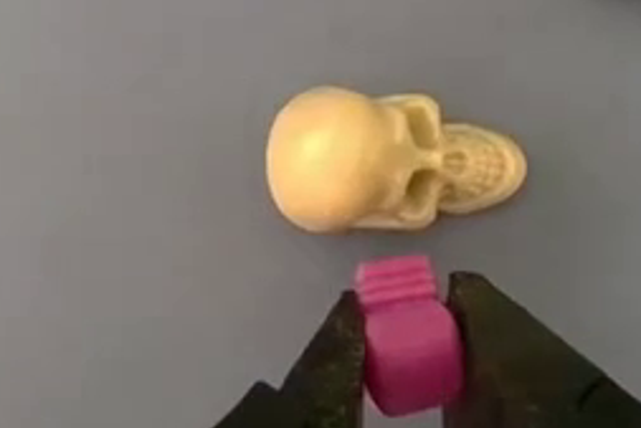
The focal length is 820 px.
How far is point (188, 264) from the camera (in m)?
0.124
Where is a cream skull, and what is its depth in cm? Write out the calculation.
Pixel: (376, 165)
Opposite edges: (267, 159), (525, 159)
Size in the image = 525 − 267 = 258 px
Physical size ≈ 3.5 cm
Distance from the camera = focal length × physical size / size in the image = 820 × 3.5 / 258 = 11.1 cm
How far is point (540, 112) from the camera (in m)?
0.117
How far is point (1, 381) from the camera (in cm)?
12.7
